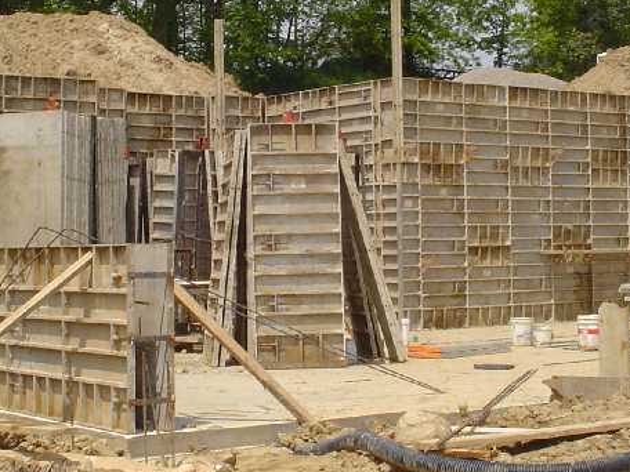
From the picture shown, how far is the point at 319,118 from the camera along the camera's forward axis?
998 inches

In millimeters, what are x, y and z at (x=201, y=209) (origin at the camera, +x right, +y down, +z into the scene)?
(-1919, -453, 20406)

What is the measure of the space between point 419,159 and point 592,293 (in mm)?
5576

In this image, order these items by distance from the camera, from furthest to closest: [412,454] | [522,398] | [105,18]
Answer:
[105,18] → [522,398] → [412,454]

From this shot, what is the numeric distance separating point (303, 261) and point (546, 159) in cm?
988

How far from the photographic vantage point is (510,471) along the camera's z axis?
9088 mm

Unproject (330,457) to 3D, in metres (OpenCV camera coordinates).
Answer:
(0.13, 1.83, 10.19)

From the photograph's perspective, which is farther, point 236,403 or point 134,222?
point 134,222

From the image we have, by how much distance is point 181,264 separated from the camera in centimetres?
2026

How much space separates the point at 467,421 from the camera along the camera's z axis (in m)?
11.1

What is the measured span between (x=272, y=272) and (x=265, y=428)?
6.32 meters

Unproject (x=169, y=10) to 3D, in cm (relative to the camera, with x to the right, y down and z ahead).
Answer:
(-549, -851, 4532)

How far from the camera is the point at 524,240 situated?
25407 millimetres

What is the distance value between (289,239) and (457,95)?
316 inches

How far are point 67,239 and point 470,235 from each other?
1221 cm

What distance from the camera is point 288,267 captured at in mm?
17573

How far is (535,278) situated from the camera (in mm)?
25660

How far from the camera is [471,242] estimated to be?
2457 centimetres

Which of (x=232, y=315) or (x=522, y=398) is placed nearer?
(x=522, y=398)

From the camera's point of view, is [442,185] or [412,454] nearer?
[412,454]

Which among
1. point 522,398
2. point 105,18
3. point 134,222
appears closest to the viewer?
point 522,398

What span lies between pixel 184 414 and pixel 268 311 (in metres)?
5.22

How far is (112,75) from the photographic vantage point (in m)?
31.8
